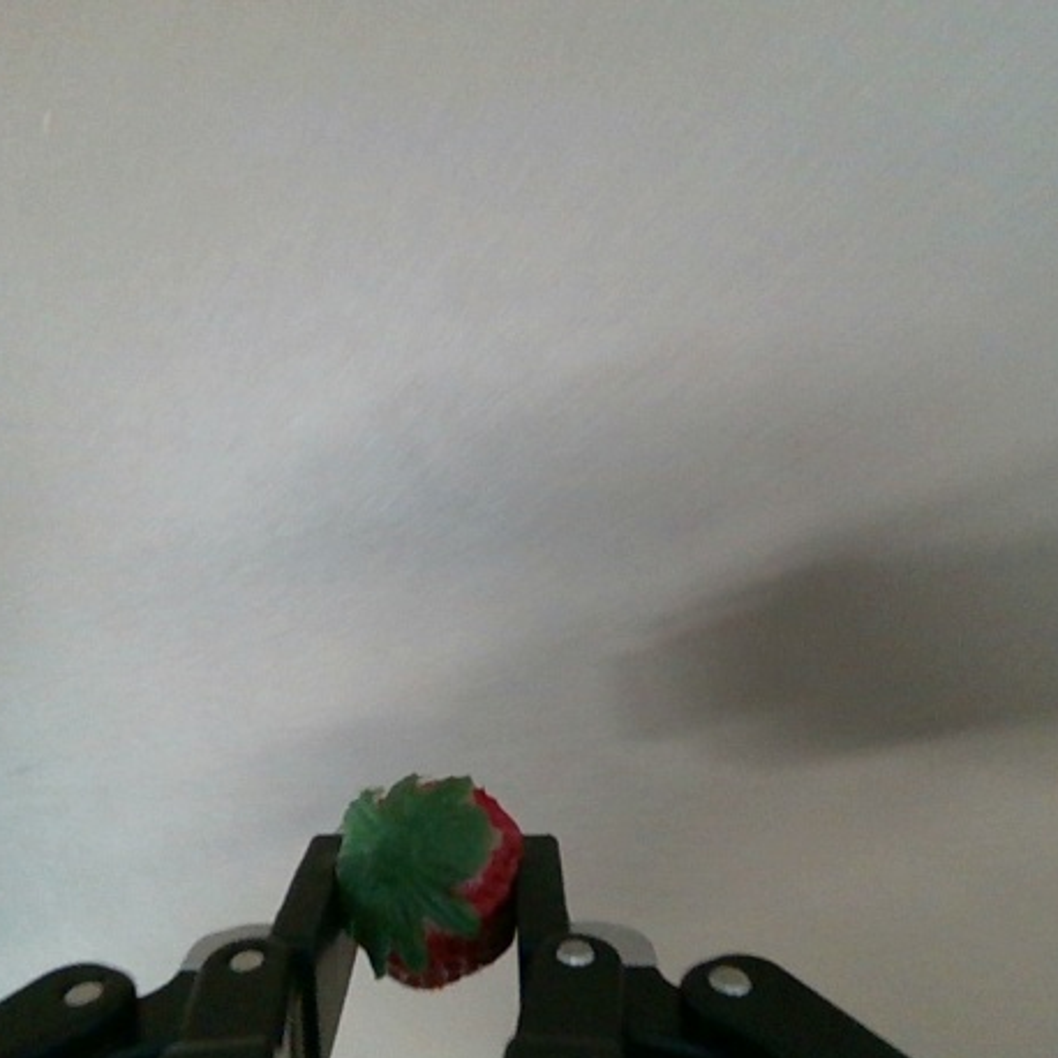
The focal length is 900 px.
A gripper closing on the strawberry at (433, 848) needs an opening of about 3 cm.
